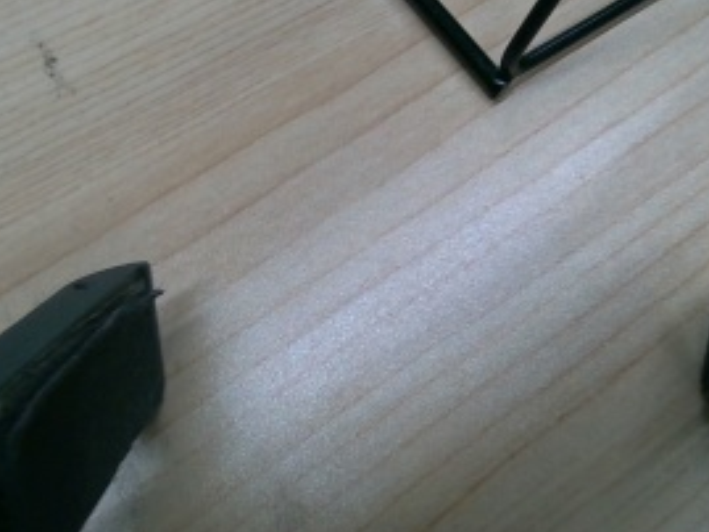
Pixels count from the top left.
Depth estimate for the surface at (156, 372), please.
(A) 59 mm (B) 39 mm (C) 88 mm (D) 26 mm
C
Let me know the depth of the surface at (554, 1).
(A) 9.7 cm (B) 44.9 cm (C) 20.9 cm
A
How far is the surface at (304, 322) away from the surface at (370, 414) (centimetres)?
2.0 cm
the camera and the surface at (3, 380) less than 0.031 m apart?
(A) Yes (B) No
B
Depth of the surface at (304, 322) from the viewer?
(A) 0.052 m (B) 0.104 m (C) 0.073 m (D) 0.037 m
B
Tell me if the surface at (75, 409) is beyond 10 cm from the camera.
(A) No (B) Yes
A
